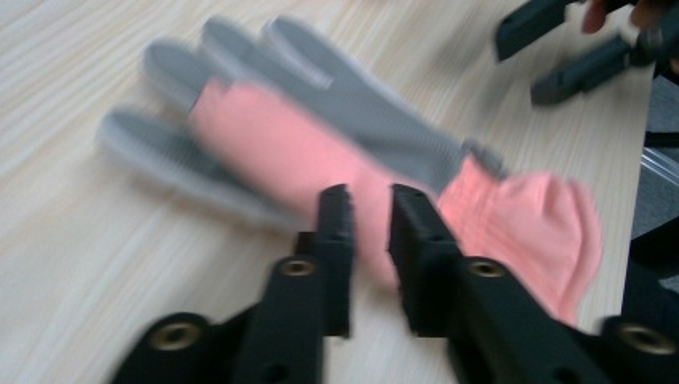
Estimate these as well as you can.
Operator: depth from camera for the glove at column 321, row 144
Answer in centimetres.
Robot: Around 13.3 centimetres.
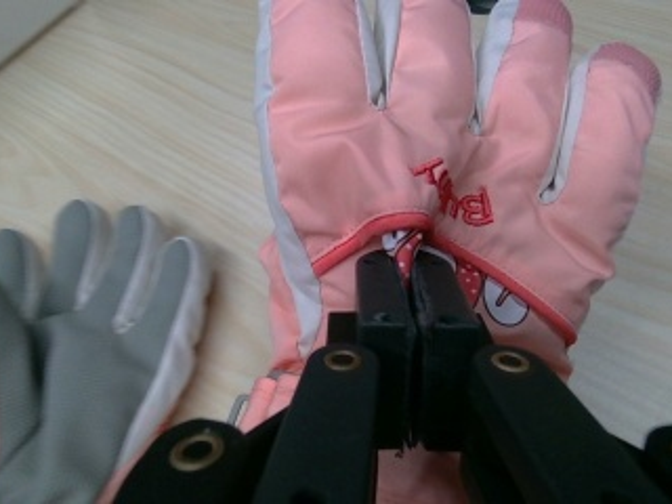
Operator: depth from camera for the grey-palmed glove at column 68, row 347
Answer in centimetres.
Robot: Around 19.8 centimetres.
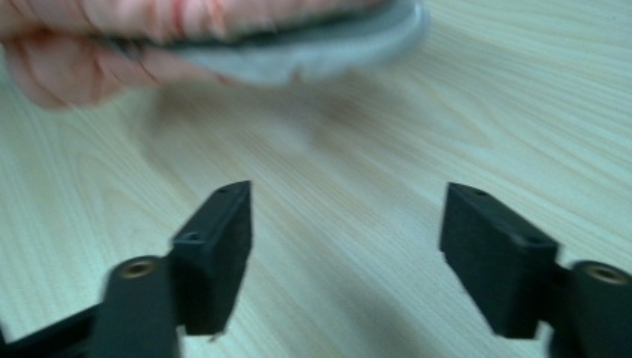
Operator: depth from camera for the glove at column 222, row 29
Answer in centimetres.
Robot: Around 14.1 centimetres.
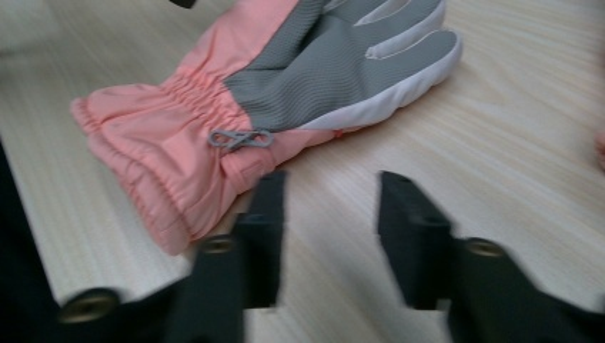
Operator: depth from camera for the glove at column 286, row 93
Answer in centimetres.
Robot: Around 15.2 centimetres.
